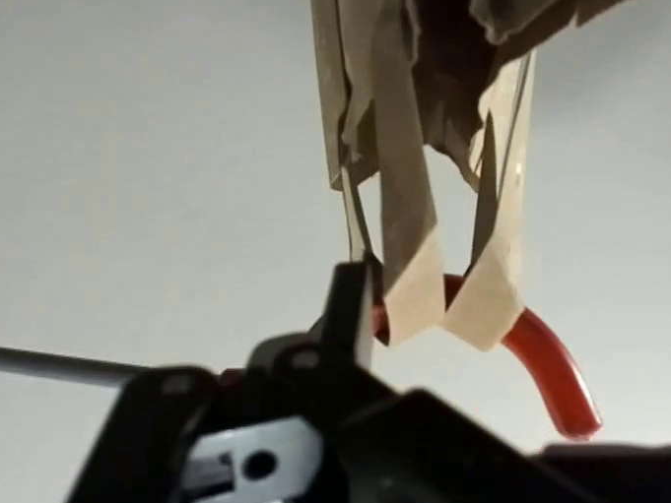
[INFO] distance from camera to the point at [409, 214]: 174 mm.
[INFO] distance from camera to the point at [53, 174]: 533 mm.
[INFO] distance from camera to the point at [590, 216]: 790 mm.
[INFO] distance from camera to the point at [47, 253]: 527 mm.
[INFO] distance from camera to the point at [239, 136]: 596 mm.
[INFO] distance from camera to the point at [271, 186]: 605 mm.
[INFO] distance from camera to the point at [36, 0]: 534 mm.
